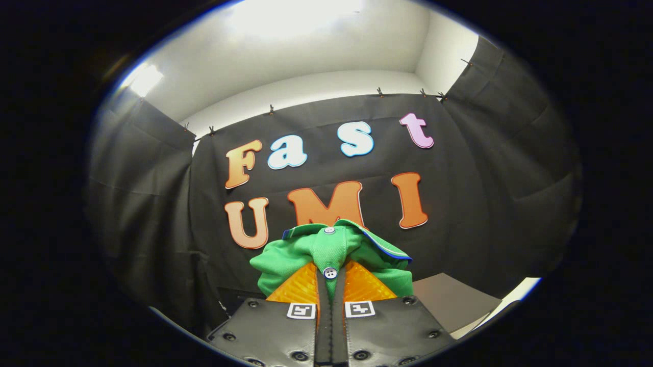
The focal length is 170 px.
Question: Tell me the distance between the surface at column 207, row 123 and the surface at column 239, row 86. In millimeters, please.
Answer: 658 millimeters

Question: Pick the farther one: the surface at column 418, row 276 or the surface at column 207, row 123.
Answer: The surface at column 207, row 123

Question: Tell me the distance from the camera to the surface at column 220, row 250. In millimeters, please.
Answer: 765 millimeters

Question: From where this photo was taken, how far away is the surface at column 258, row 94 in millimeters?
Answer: 1416 millimeters

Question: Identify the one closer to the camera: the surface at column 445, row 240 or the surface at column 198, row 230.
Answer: The surface at column 445, row 240

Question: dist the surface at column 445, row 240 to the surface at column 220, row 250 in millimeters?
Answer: 1215 millimeters

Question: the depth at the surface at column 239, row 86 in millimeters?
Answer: 1429 millimeters

